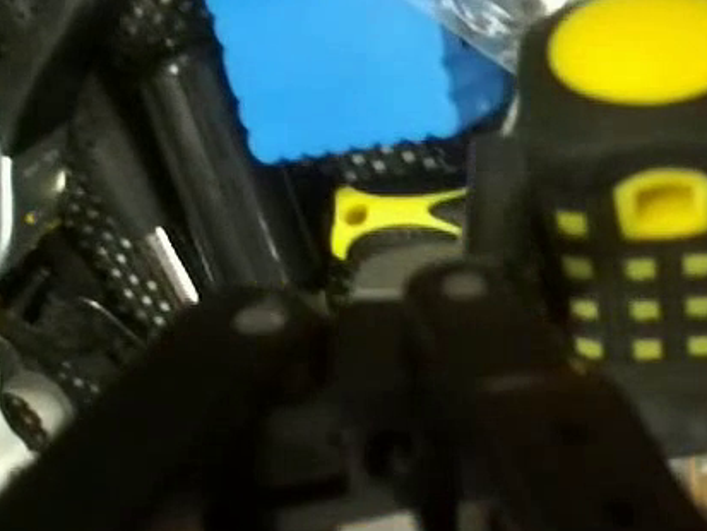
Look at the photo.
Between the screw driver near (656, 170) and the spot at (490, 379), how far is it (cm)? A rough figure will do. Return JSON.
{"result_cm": 4}
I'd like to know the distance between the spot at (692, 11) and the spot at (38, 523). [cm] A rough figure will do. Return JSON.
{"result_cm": 9}
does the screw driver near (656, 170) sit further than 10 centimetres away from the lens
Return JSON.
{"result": true}
